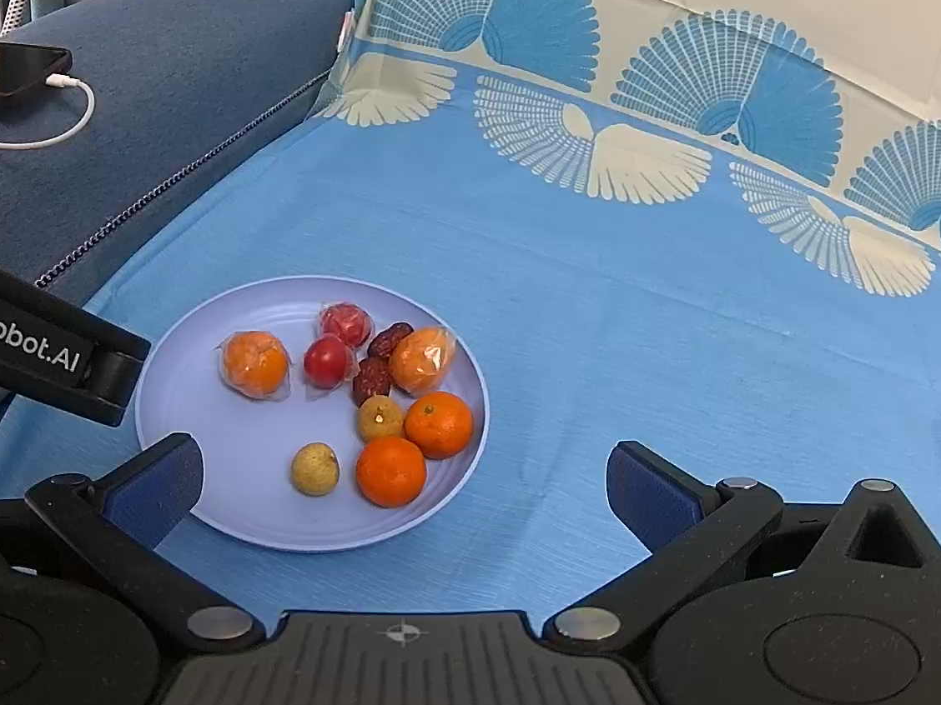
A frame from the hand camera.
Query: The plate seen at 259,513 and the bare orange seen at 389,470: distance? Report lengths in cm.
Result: approx. 7.0 centimeters
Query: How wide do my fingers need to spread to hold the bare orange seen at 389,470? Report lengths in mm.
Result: approx. 36 millimeters
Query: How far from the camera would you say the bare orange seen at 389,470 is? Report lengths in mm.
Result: approx. 300 millimeters
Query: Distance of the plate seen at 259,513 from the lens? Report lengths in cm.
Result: approx. 29.7 centimeters
